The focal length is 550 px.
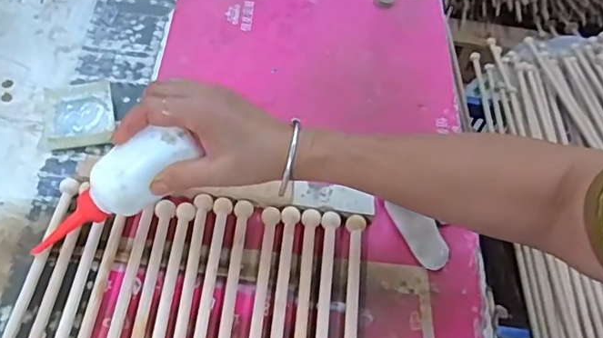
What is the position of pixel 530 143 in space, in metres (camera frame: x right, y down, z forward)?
(0.173, -0.019, 0.442)

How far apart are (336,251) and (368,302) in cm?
5.7

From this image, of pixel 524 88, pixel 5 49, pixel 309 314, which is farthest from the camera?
pixel 524 88

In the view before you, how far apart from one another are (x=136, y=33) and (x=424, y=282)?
1.462ft

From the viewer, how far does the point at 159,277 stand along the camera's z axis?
493mm

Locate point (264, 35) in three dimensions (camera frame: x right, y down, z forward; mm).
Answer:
(-48, -167, 707)

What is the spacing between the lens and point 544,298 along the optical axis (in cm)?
75.6

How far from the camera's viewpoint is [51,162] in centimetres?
55.4

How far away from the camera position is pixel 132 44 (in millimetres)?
668

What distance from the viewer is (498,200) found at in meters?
0.436

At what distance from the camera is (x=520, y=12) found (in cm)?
154.4

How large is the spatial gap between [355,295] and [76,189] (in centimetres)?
28.5

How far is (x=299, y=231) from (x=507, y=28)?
1235mm

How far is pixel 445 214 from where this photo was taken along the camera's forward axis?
0.457m

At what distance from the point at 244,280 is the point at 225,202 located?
0.079 metres

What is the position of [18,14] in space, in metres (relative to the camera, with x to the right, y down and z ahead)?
(-0.354, -0.194, 0.675)

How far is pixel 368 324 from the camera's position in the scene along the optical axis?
494 millimetres

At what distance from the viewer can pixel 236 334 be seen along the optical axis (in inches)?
18.59

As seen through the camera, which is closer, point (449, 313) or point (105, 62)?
point (449, 313)

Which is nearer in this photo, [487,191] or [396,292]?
[487,191]

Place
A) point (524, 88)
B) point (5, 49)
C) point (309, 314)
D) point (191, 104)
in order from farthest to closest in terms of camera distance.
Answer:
point (524, 88) > point (5, 49) > point (309, 314) > point (191, 104)

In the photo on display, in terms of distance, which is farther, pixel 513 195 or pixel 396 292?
pixel 396 292

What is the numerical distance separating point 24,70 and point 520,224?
0.541 meters
